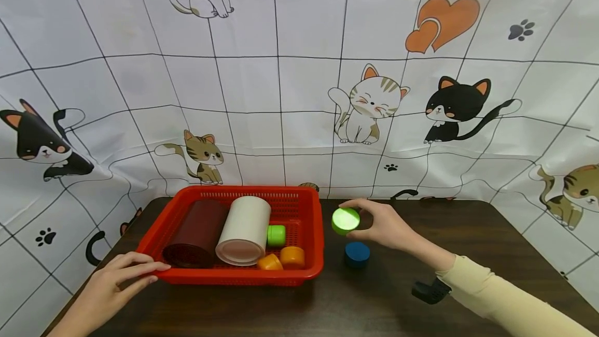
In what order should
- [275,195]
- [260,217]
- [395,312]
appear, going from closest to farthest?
[395,312], [260,217], [275,195]

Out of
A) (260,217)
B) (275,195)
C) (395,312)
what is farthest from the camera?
(275,195)

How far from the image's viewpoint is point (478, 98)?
0.497 m

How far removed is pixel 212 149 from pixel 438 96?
1.741 feet

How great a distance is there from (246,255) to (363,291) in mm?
250

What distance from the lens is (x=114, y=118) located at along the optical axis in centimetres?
55.0

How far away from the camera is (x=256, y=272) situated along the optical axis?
471 millimetres

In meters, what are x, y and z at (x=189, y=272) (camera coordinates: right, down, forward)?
(-0.200, 0.209, 0.455)

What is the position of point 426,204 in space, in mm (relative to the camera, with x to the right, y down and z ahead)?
(380, 120, 748)

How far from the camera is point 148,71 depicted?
516mm

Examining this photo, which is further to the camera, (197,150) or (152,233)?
(197,150)

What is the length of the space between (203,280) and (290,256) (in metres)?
0.170

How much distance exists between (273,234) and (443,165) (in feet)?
1.506

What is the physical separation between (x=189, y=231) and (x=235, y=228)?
9.0cm

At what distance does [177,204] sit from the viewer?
582 millimetres

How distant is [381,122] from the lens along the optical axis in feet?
1.734

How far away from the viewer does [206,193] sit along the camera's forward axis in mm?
638

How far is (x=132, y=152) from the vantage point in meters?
0.600

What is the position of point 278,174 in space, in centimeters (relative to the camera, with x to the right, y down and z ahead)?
(-5.5, 1.7, 64.6)

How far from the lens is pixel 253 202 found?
58.9cm

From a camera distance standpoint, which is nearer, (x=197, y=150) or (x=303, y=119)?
(x=303, y=119)

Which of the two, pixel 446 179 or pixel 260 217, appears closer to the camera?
pixel 260 217

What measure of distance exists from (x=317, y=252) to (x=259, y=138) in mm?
296
